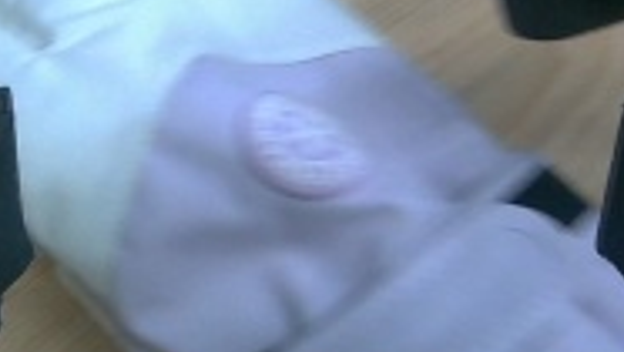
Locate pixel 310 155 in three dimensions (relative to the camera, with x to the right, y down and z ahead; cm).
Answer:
(-0.1, -0.5, 15.7)

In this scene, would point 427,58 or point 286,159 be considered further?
point 427,58

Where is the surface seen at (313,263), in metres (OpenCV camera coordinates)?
(0.000, 0.018, 0.157)

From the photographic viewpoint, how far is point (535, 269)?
0.501 ft

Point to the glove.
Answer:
(273, 145)

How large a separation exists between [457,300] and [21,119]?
103 millimetres

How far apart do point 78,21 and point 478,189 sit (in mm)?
103

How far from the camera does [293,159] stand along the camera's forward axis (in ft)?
0.51

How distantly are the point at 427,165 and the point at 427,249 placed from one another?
0.100 ft

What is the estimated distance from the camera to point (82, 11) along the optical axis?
17.2 centimetres

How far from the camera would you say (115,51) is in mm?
165

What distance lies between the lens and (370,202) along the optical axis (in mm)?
157

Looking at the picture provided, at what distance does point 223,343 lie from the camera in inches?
6.14

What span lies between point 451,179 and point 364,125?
24mm

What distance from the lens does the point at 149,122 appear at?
15.7 centimetres

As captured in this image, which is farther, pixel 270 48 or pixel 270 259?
pixel 270 48

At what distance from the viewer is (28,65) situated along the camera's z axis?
0.542 feet
